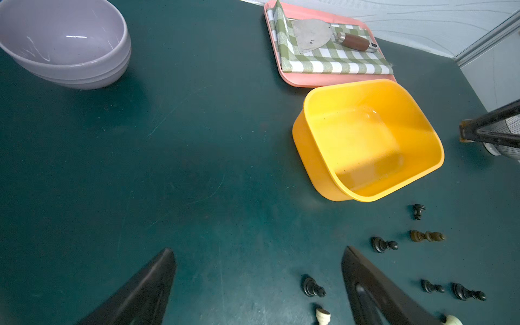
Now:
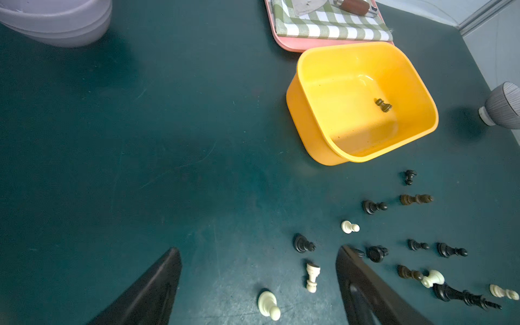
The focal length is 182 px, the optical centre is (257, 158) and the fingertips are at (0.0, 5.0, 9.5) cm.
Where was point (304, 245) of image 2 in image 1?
[313, 289]
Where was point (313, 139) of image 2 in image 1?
[319, 174]
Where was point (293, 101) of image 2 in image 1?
[299, 136]
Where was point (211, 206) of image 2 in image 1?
[218, 245]
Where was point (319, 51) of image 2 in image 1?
[325, 89]
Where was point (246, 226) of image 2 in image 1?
[253, 266]
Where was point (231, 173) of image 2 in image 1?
[238, 210]
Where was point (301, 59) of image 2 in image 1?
[307, 97]
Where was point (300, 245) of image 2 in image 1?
[309, 289]
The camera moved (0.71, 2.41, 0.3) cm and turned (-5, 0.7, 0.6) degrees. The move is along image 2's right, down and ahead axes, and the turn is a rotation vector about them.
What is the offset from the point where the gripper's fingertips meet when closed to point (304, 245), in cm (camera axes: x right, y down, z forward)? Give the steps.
Match in image 1: (313, 289)
Lens distortion: small, but non-square pixels can throw off triangulation
Depth by eye: about 22.3 cm
Right of the camera: about 5.7 cm
Down from the camera: about 10.0 cm
From the fingertips = (right, down, depth) - fingertips = (5.7, 10.0, 22.3) - (0.0, 5.0, 9.5) = (5.7, 5.0, 12.8) cm
Between the fingers? no
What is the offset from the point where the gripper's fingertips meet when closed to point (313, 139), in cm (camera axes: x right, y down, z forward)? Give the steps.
Match in image 1: (319, 174)
Lens distortion: small, but non-square pixels can throw off triangulation
Depth by eye: about 24.6 cm
Right of the camera: about 7.5 cm
Down from the camera: about -2.4 cm
From the fingertips = (right, down, depth) - fingertips = (7.5, -2.4, 24.6) - (0.0, 5.0, 9.5) = (7.5, -7.4, 15.1) cm
Between the fingers? no
